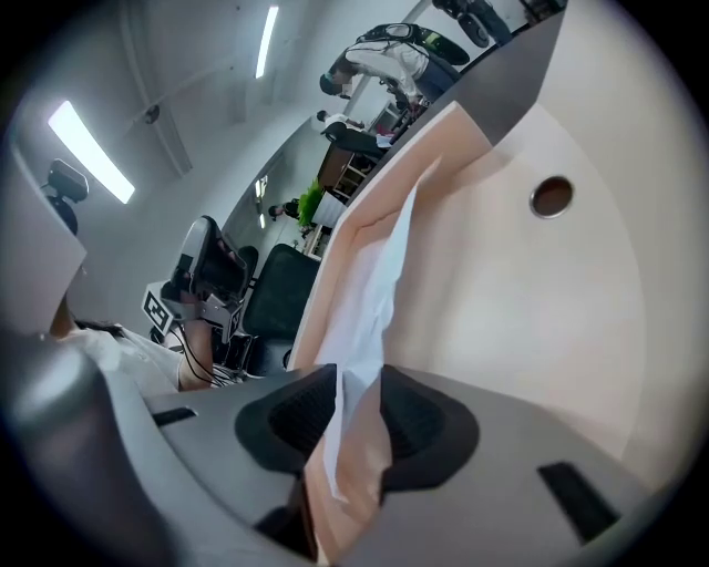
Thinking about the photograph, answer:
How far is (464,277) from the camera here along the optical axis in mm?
99

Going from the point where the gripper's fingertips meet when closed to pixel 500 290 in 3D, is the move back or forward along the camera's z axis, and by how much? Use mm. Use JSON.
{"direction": "back", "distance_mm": 28}

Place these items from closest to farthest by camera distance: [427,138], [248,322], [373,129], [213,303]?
[427,138] → [213,303] → [248,322] → [373,129]

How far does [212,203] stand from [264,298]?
99.85 inches

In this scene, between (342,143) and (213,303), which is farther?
(342,143)

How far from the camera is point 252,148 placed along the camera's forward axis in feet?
7.497

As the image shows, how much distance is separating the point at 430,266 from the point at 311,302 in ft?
0.457

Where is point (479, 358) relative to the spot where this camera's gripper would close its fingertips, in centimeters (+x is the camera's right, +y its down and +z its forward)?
(7.3, -1.2, -3.1)

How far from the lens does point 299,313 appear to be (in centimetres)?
87.3

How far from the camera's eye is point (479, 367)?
0.074 metres

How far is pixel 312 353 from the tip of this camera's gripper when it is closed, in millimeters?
106

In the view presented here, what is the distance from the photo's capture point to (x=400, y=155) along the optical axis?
0.400 feet

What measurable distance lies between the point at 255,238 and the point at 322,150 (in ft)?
13.284

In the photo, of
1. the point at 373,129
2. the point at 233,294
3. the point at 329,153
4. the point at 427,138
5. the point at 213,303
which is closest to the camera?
the point at 427,138

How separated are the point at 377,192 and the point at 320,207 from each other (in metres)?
0.329

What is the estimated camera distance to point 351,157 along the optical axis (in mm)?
3800

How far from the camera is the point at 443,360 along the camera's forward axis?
0.091 metres

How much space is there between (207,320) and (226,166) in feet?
11.448

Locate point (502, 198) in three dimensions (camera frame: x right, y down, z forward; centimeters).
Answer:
(9.9, -5.9, 8.7)

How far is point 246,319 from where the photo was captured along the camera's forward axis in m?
0.766

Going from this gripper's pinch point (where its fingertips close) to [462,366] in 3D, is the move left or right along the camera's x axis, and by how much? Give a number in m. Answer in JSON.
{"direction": "right", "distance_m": 0.066}

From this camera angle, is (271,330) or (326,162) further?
(326,162)

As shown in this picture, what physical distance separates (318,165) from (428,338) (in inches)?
228.07

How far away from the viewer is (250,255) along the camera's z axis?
2.623ft

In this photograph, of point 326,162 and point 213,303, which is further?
point 326,162

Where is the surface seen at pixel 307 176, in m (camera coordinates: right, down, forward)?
(-1.710, -3.565, 4.887)

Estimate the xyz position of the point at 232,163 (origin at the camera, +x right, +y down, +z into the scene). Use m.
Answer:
(-2.220, -2.109, 2.130)
